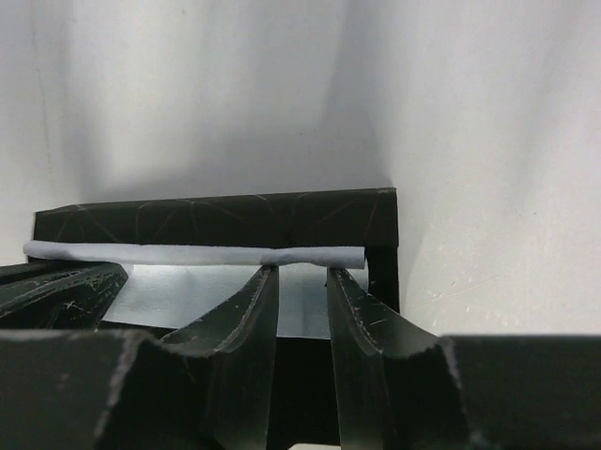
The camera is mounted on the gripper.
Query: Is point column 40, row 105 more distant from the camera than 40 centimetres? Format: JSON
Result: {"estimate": false}
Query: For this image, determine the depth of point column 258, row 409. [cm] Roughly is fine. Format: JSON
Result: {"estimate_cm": 9}
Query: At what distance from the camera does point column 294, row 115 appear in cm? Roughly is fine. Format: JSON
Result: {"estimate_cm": 16}
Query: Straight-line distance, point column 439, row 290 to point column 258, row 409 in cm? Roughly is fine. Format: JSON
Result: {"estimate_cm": 10}
